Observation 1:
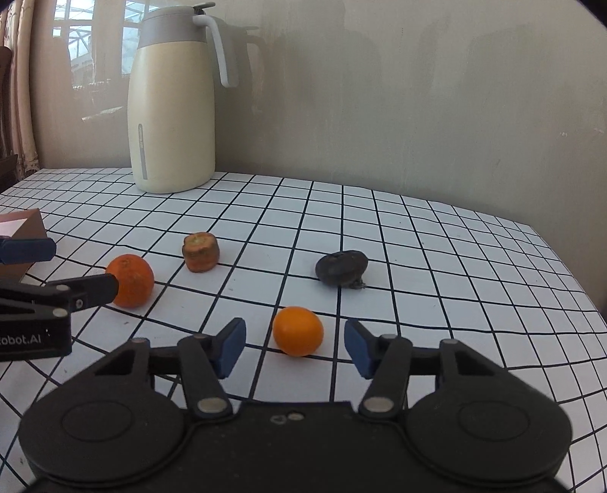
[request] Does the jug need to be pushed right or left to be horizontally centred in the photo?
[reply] right
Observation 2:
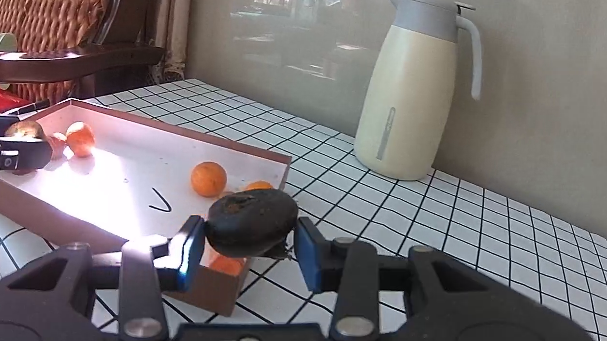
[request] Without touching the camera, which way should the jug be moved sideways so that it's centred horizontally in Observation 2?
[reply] left
